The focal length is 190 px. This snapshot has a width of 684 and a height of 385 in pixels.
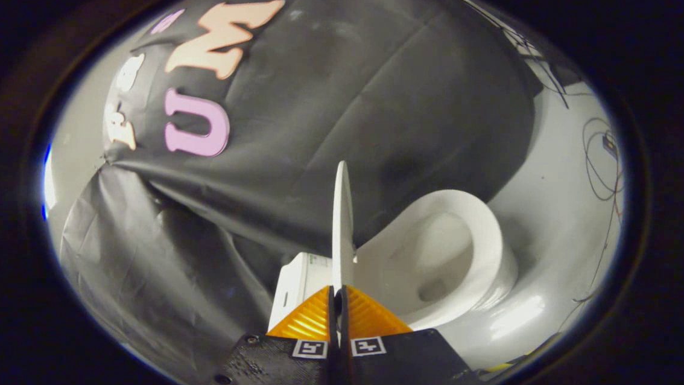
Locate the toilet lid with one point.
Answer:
(342, 220)

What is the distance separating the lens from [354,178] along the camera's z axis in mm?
448

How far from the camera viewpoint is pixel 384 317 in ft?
0.29

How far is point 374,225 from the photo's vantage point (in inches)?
20.89

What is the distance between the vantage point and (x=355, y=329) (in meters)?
0.08

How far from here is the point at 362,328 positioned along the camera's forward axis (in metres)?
0.08

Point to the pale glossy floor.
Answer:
(553, 220)

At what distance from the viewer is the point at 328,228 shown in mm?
554

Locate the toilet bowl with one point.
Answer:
(444, 257)

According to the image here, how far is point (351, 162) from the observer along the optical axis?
41.7 cm
